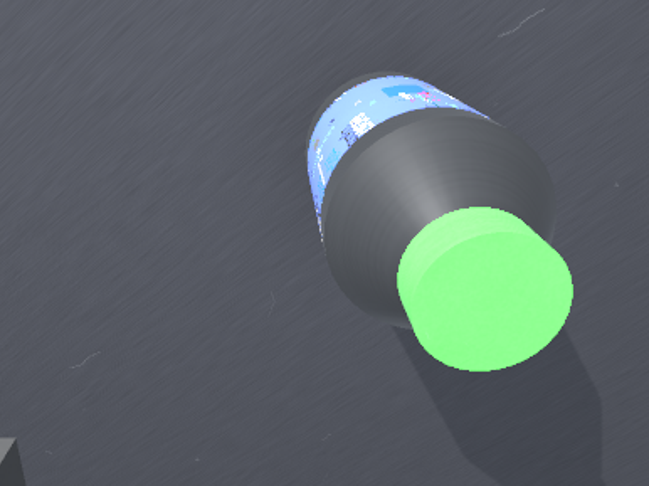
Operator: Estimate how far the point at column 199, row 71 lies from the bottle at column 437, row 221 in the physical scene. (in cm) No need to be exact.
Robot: About 12 cm.
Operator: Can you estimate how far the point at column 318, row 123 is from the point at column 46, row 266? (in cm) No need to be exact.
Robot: About 13 cm.
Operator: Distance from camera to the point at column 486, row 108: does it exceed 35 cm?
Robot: No.
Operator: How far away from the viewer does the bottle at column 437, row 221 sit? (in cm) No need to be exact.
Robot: About 12 cm.
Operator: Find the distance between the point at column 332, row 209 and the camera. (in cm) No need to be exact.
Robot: About 14 cm.
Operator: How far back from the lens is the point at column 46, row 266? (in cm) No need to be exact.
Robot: About 23 cm.
